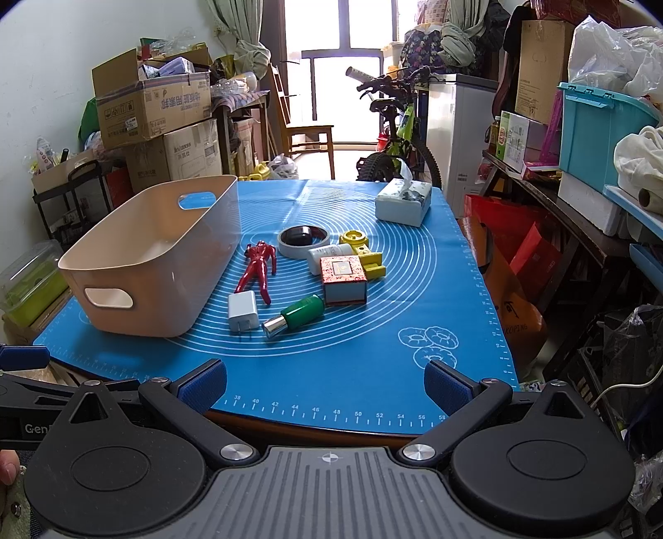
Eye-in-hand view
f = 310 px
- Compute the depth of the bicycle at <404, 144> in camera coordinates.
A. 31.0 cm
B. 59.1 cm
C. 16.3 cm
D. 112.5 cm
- D
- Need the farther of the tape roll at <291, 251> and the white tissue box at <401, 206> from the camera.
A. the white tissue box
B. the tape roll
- A
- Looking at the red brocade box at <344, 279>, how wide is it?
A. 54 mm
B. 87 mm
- A
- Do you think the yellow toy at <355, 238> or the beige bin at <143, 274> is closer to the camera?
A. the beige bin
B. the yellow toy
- A
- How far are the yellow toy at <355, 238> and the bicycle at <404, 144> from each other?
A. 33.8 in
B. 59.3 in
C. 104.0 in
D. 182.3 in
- A
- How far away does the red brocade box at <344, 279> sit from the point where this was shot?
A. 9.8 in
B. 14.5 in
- B
